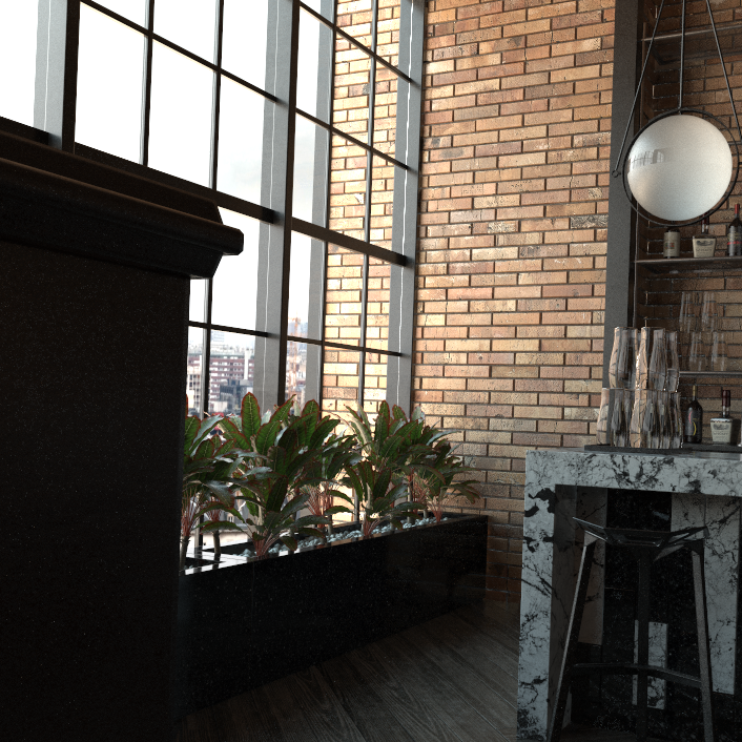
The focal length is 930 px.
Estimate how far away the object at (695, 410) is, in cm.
480.3
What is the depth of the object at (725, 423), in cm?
474.4
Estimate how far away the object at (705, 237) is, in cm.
481.4
